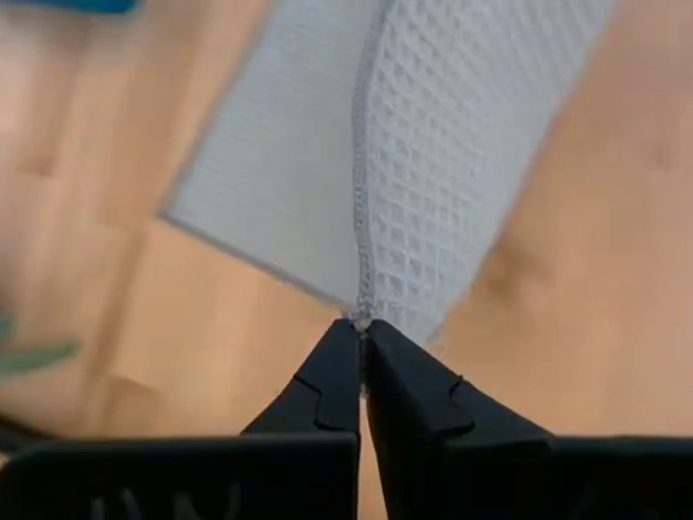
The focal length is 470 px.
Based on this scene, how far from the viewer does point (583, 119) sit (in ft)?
1.055

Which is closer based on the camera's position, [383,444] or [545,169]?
[383,444]

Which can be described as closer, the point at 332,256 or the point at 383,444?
the point at 383,444

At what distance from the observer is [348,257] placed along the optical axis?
12.90 inches

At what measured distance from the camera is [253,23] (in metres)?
0.349

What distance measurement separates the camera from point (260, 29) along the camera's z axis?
34.8cm

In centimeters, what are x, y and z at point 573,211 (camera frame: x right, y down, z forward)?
(14.8, -3.2, 31.7)

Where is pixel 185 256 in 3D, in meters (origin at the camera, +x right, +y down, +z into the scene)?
(-0.119, -0.003, 0.338)

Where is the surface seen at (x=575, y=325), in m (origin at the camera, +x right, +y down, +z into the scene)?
(0.146, 0.042, 0.309)

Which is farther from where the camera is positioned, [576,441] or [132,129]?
[132,129]

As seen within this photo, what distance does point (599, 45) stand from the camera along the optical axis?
32.5cm

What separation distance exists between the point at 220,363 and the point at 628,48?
35.1 centimetres

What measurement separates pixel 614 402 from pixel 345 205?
213 millimetres

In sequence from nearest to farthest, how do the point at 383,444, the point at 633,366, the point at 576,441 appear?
the point at 576,441 < the point at 383,444 < the point at 633,366

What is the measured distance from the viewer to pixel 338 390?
0.226 feet

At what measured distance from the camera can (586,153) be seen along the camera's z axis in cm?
31.9

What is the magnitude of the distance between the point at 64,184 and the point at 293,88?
194 mm

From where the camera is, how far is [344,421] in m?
0.061

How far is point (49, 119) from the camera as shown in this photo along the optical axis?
14.05 inches

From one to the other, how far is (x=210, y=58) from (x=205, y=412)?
0.866ft

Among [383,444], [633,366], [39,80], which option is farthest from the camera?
[39,80]

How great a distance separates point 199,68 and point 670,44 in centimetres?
32.5
